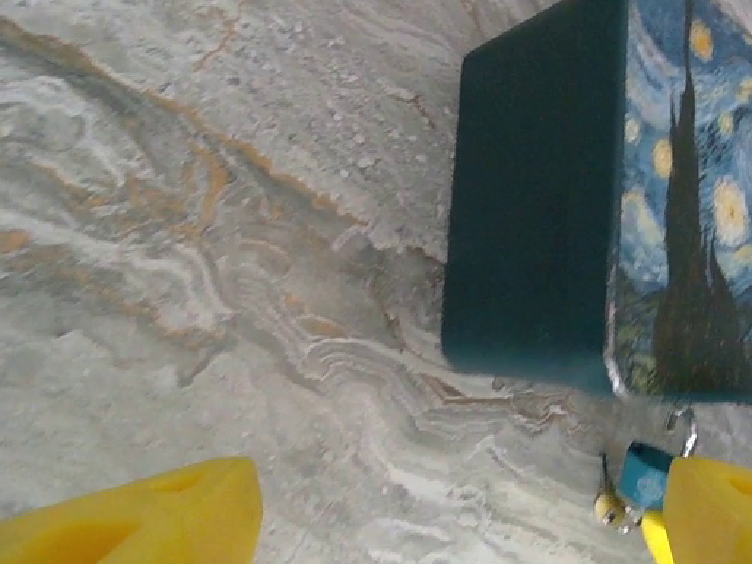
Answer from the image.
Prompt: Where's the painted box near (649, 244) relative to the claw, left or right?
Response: Hmm, right.

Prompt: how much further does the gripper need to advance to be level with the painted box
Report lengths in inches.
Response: About 2.7 inches along the axis.

